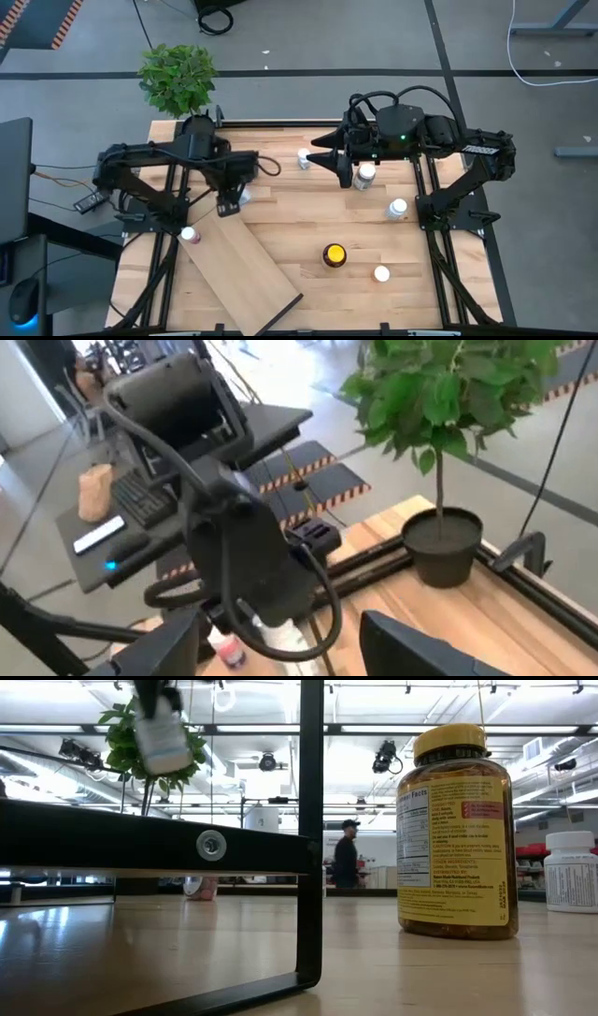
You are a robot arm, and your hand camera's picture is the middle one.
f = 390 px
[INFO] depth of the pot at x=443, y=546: 61.4 centimetres
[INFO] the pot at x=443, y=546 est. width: 11.5 centimetres
